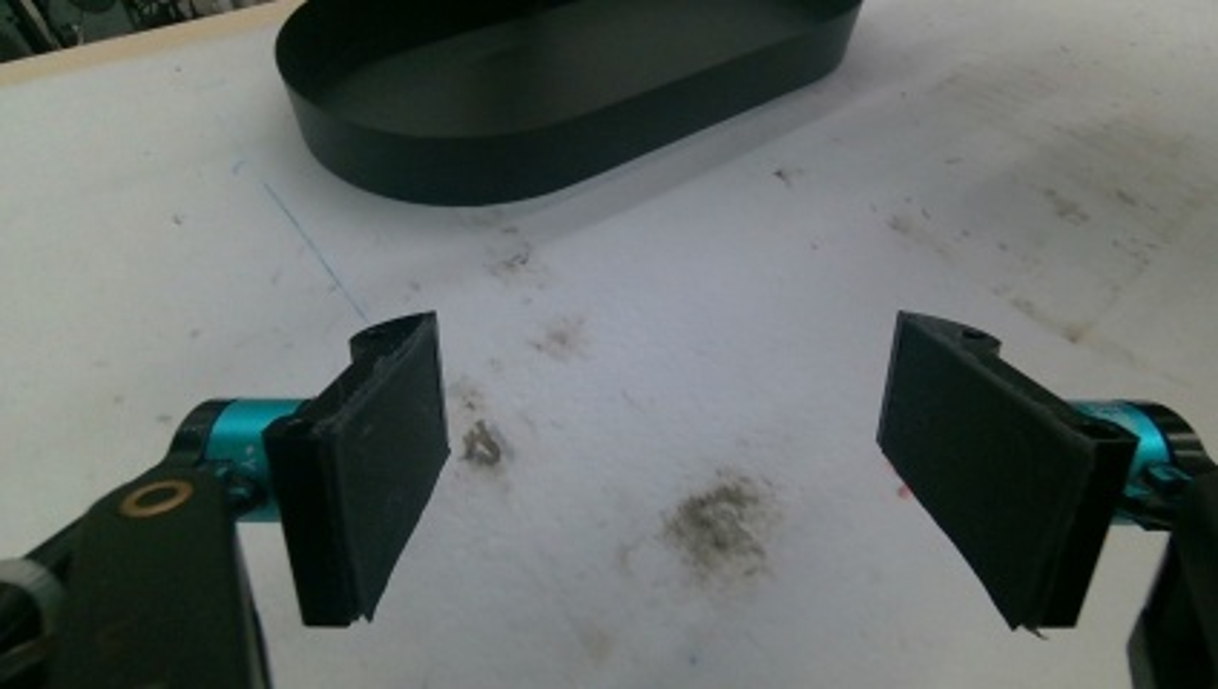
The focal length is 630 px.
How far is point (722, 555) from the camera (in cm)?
15.8
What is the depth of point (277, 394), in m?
0.182
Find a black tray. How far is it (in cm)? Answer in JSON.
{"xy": [472, 101], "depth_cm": 28.2}
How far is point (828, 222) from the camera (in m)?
0.244
